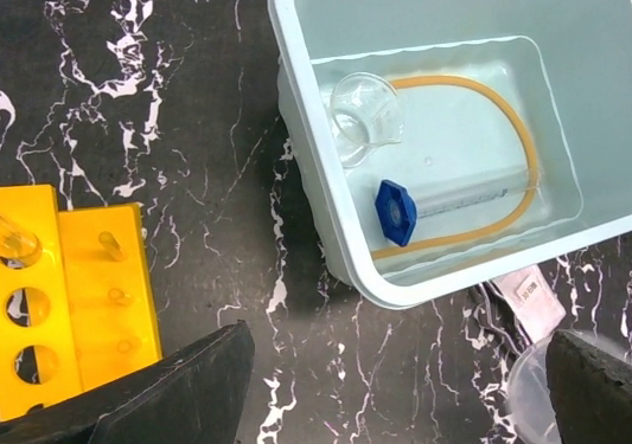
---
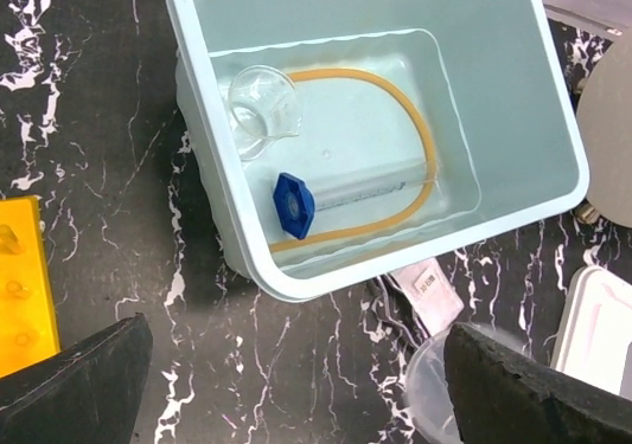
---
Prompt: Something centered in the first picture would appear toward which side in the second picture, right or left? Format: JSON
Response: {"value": "left"}

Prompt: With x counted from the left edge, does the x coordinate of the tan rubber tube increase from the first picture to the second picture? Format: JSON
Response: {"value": "no"}

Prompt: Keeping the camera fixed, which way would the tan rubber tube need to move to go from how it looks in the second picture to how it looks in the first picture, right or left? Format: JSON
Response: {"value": "right"}

